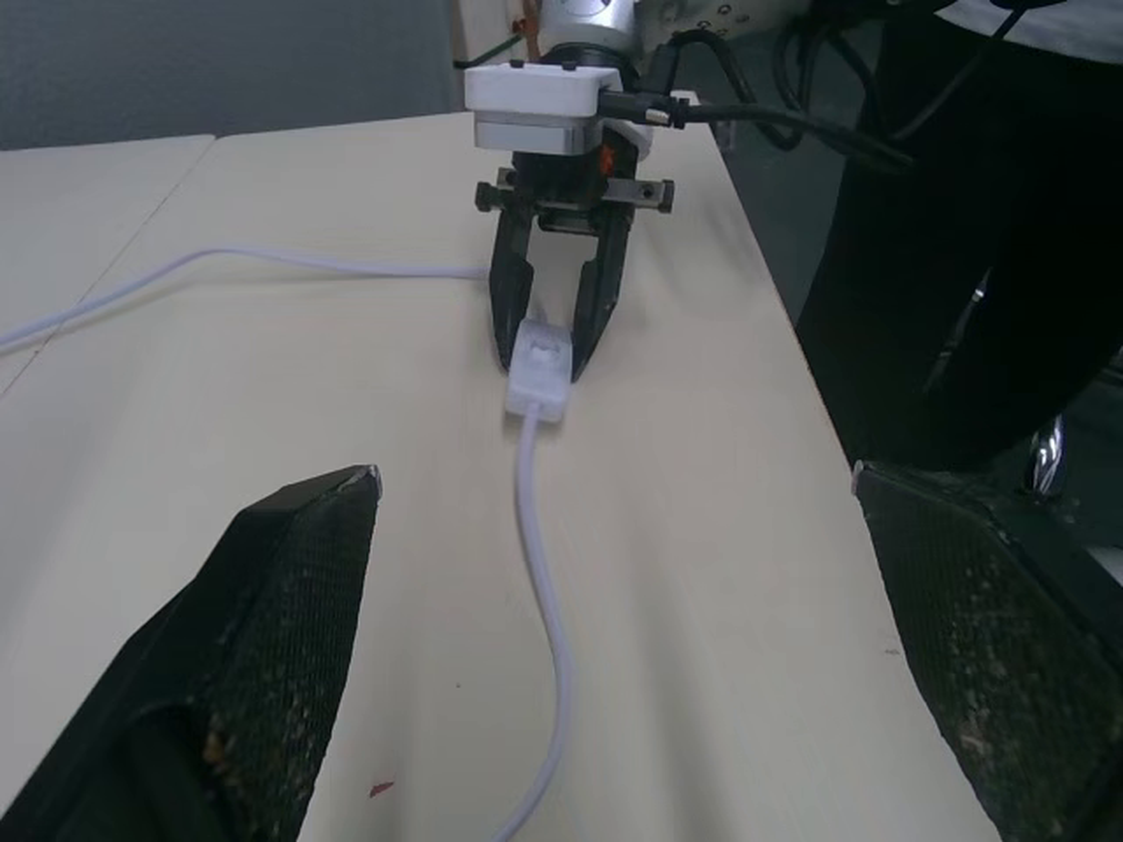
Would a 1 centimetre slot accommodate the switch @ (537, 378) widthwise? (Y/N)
N
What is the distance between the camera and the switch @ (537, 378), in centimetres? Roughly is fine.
29 centimetres
